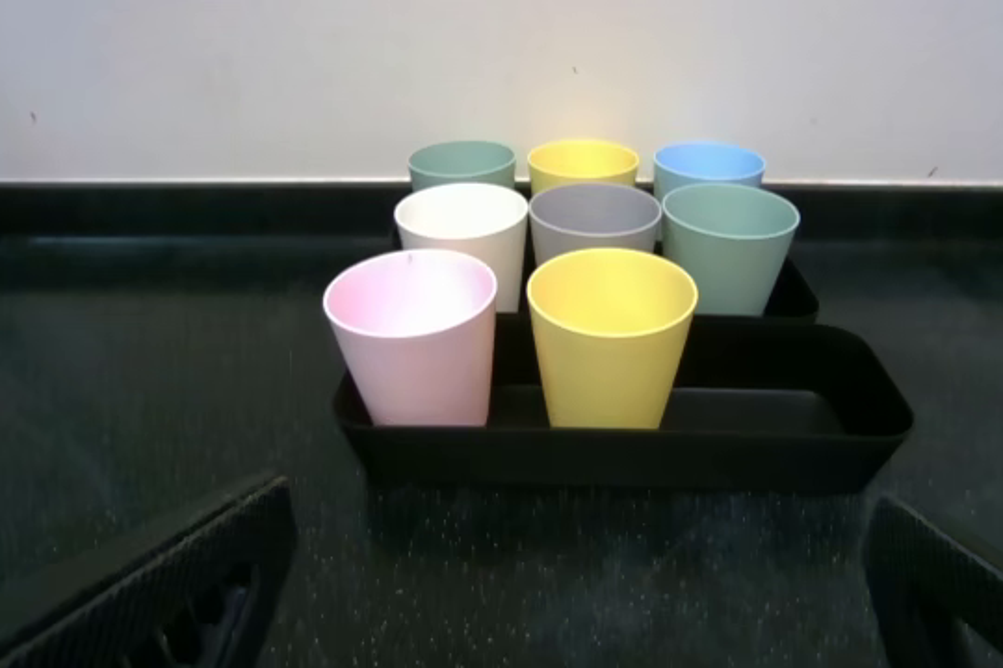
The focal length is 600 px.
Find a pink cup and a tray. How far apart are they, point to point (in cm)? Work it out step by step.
Pink cup: pixel (413, 338), depth ~ 24.7 cm
Tray: pixel (608, 459), depth ~ 26.9 cm
Gap in the image plane ~ 9.8 cm
Depth gap = 26.9 - 24.7 = 2.2 cm
Distance = sqrt(gap in the image plane**2 + depth gap**2) = sqrt(9.8**2 + 2.2**2) = 10.0 cm
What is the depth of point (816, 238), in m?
0.480
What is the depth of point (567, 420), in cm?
28.8
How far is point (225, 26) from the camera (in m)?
0.451
